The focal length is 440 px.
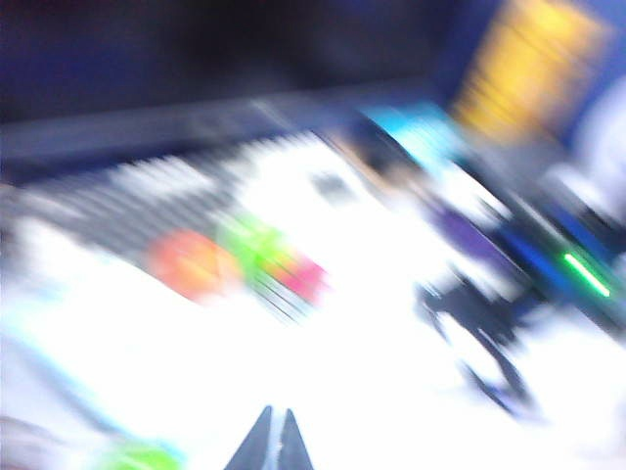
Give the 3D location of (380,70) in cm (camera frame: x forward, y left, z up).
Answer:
(58.6, -7.7, 21.7)

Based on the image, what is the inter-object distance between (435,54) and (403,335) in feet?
1.296

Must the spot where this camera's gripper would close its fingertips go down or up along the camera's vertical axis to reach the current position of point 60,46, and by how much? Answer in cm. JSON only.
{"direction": "up", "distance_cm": 18.2}

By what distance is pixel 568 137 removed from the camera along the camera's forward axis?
0.877 metres

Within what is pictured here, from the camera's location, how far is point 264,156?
667 millimetres

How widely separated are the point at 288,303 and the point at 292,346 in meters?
0.048

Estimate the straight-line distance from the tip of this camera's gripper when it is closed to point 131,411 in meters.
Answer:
0.322

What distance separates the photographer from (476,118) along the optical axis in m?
0.864

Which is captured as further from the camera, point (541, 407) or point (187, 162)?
point (187, 162)

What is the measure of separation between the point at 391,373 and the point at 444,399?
6.2cm

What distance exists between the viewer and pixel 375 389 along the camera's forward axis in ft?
1.560

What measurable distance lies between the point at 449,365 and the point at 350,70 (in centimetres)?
37.5

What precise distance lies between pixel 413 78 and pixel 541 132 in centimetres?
39.7

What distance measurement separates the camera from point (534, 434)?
0.480 metres

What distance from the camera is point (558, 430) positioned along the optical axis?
0.490m

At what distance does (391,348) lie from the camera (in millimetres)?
520

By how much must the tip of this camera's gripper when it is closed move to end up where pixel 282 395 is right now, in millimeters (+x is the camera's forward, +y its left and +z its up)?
(352, 30, -121)

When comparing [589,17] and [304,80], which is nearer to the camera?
[304,80]

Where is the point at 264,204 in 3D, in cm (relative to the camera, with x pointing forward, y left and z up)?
(59.9, 7.7, 4.3)

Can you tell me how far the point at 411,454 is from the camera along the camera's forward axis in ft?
1.419

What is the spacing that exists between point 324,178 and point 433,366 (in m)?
0.312

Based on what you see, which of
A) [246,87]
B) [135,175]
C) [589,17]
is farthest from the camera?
[589,17]

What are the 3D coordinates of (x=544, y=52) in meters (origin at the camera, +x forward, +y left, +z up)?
(0.796, -0.397, 0.328)

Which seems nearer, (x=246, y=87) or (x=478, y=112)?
(x=246, y=87)

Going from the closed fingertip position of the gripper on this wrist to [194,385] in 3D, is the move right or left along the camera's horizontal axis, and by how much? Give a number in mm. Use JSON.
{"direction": "left", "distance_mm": 102}

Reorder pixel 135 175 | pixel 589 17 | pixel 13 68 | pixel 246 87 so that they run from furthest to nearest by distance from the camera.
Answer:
pixel 589 17 > pixel 135 175 > pixel 246 87 > pixel 13 68

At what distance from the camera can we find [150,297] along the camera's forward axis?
43.8cm
